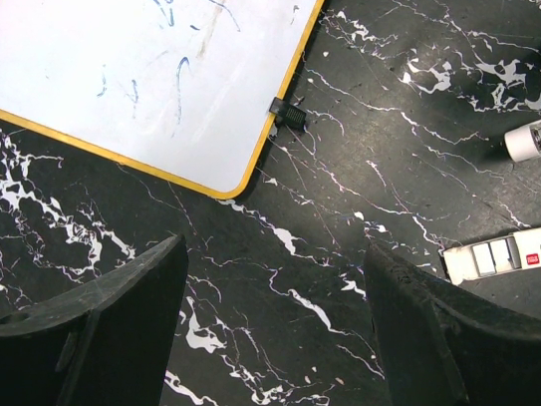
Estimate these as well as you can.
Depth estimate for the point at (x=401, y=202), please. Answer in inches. From the viewpoint of this photo, the point at (x=401, y=202) is 13.1 inches away.
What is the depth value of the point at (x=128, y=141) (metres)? The distance between the lens and the point at (x=128, y=141) is 0.296 metres.
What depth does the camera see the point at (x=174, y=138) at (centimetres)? From where the picture was taken, the point at (x=174, y=138) is about 30.7 centimetres away.
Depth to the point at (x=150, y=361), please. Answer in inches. From where the picture was taken, the point at (x=150, y=361) is about 4.3 inches away.
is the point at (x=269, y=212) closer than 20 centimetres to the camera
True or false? false
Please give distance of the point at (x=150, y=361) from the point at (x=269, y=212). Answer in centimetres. Going straight from the point at (x=150, y=361) to the point at (x=269, y=212) covers 25.3 centimetres.
